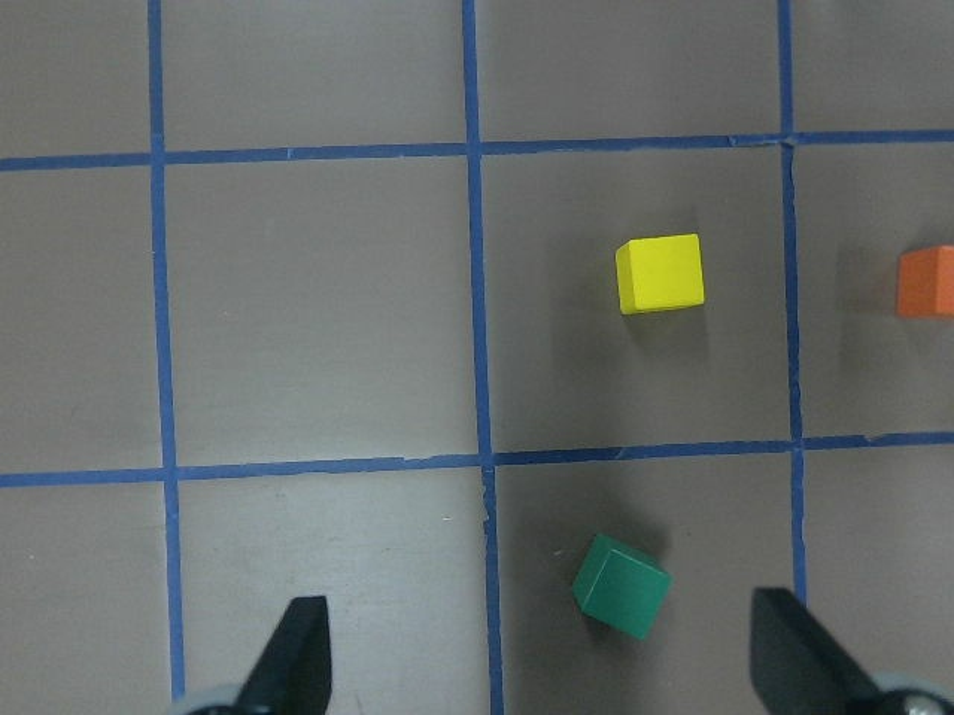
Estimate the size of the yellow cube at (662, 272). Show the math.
True span: about 5.9 cm
Edges: (617, 277), (700, 269)
Span in the image = sqrt((700 - 617)^2 + (277 - 269)^2) = 83 px
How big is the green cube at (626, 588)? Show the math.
True span: about 5.9 cm
Edges: (582, 568), (659, 604)
Span in the image = sqrt((659 - 582)^2 + (604 - 568)^2) = 85 px
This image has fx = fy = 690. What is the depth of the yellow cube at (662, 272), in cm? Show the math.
Distance = focal length * true span / span in the image = 690 * 5.9 / 83 = 49.0 cm
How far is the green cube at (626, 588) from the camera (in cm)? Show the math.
Distance = focal length * true span / span in the image = 690 * 5.9 / 85 = 47.9 cm
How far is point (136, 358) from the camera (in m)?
0.520
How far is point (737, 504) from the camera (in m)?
0.536
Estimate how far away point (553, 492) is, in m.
0.531
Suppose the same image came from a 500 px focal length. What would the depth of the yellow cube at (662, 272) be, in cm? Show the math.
Distance = focal length * true span / span in the image = 500 * 5.9 / 83 = 35.5 cm
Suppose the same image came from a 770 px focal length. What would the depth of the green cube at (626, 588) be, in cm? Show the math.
Distance = focal length * true span / span in the image = 770 * 5.9 / 85 = 53.4 cm
